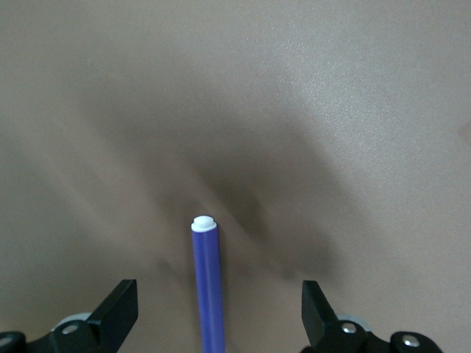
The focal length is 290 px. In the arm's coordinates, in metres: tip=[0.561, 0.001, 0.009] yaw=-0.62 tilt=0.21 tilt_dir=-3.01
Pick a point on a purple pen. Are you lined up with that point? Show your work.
Purple pen: pixel (207, 287)
Spot straight below the gripper: (225, 271)
Error right in the image ≈ -0.011 m
Error up in the image ≈ -0.009 m
Image right, in the arm's axes = (cos(yaw), sin(yaw)) = (cos(-0.62), sin(-0.62)) = (0.814, -0.581)
Image up, in the arm's axes = (-sin(yaw), cos(yaw)) = (0.581, 0.814)
Move = error right × image right + error up × image up = -0.011 × (0.814, -0.581) + (-0.009) × (0.581, 0.814) = (-0.014, -0.001) m
Goal = tip + move = (0.561, 0.001) + (-0.014, -0.001) = (0.547, 0.000) m
Length of the move = √((-0.014)² + (-0.001)²) = 0.014 m
Lined up (within 0.02 m)? 0.014 < 0.02, so yes
